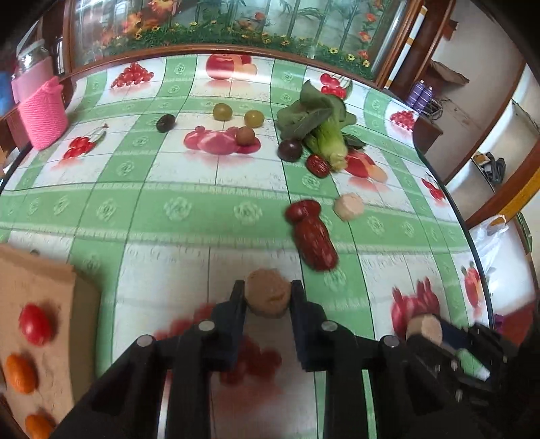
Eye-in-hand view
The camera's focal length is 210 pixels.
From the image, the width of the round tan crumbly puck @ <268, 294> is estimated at 24 mm.
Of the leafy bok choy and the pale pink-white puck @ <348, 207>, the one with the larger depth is the leafy bok choy.
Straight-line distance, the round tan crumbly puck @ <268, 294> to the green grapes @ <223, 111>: 228 mm.
